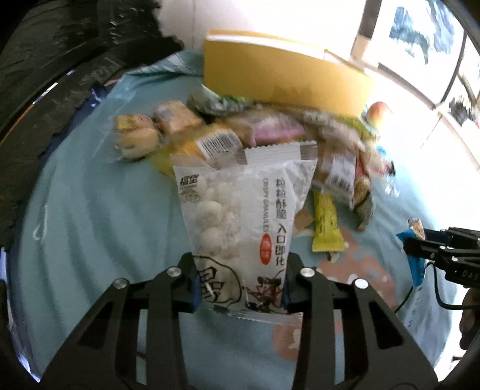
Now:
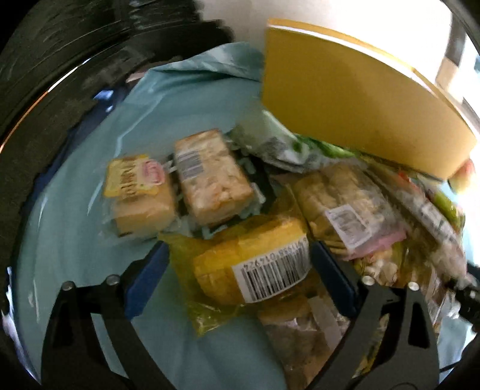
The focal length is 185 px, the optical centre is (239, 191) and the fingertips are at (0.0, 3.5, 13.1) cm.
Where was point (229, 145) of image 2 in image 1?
[187, 105]
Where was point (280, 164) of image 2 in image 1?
[213, 112]
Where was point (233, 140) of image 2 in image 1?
[188, 103]
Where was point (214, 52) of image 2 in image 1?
[170, 58]
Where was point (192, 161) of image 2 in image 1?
[167, 112]
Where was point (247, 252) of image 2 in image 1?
[201, 137]
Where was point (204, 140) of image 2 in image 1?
[172, 103]
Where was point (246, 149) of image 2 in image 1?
[196, 108]
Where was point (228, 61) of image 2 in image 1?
[180, 64]
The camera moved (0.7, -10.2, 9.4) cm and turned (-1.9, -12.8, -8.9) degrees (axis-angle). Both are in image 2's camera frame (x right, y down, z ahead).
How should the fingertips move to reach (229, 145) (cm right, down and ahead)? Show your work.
Match in image 1: (187, 105)
Lens distortion: too large to triangulate
Depth ≈ 15.0 cm
Right of the camera = (x - centre x) × depth / focal length = (229 - 239) × 15.0 / 185 = -0.8 cm
Down from the camera = (y - centre y) × depth / focal length = (145 - 191) × 15.0 / 185 = -3.7 cm
Offset = (right, down, depth) - fingertips = (-0.8, -3.7, 15.0) - (0.0, 3.5, 13.1) = (-0.8, -7.2, 1.9) cm
Would the fingertips close on that exact spot? no
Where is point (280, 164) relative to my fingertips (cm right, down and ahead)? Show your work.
Match in image 1: (213, 112)
Lens distortion: too large to triangulate
Depth ≈ 13.9 cm
Right of the camera = (x - centre x) × depth / focal length = (280 - 239) × 13.9 / 185 = 3.1 cm
Down from the camera = (y - centre y) × depth / focal length = (164 - 191) × 13.9 / 185 = -2.0 cm
Offset = (right, down, depth) - fingertips = (3.1, -2.0, 13.9) - (0.0, 3.5, 13.1) = (3.1, -5.5, 0.8) cm
Would the fingertips close on that exact spot? no
